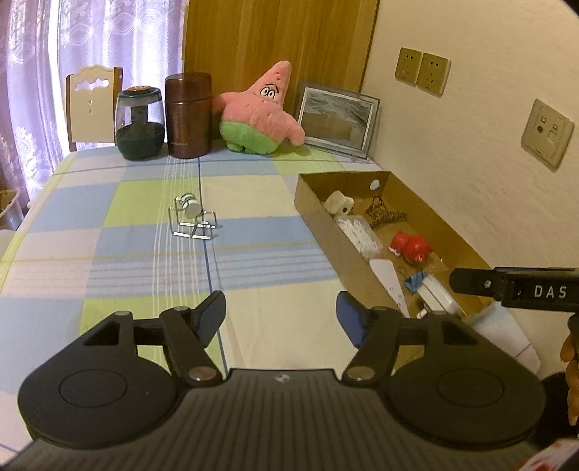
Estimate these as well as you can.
Q: What's the as-the-crow-flies distance from pixel (318, 233) to pixel (73, 258) in millimetres?
A: Approx. 384 mm.
Q: If I'm looking through this camera, how far away is pixel (402, 58) in millimetres?
A: Approx. 518 mm.
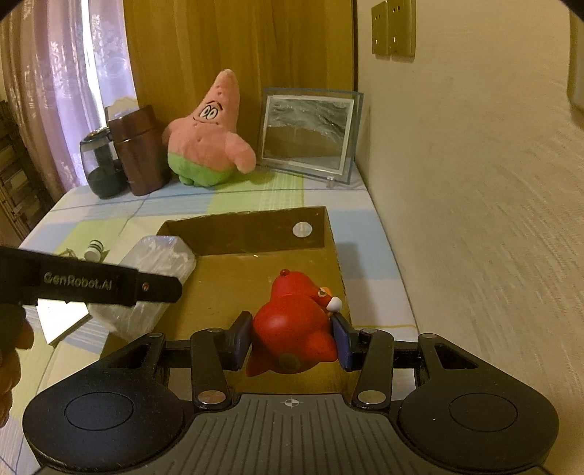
Q: What's the as-the-crow-flies distance from pixel (214, 97) to pixel (397, 114) in millimetres?
A: Approx. 355 mm.
Q: If I'm looking through this camera, how far away is pixel (344, 451) in millimetres?
A: Approx. 41 mm.
